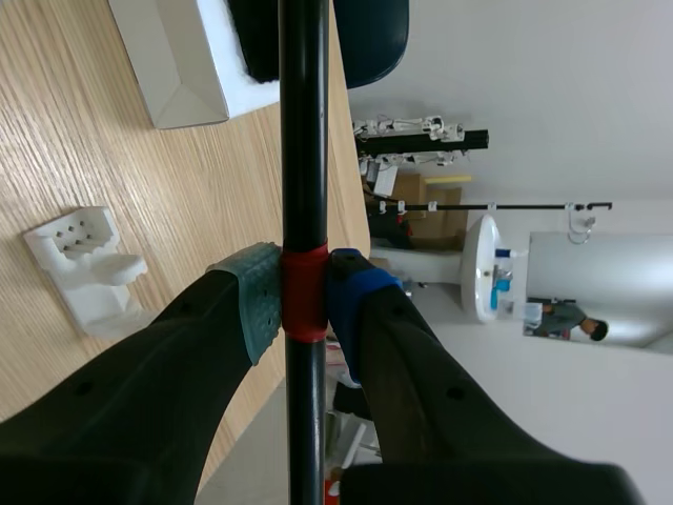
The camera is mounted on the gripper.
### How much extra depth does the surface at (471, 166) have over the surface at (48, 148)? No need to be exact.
Approximately 1.9 m.

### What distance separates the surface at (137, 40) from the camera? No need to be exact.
Approximately 0.3 m.

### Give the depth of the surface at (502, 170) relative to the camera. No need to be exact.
Approximately 2.2 m.

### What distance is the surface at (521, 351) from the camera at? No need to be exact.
Approximately 2.3 m.

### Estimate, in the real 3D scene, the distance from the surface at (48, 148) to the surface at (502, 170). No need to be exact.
Approximately 2.2 m.

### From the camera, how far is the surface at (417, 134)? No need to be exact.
Approximately 1.9 m.

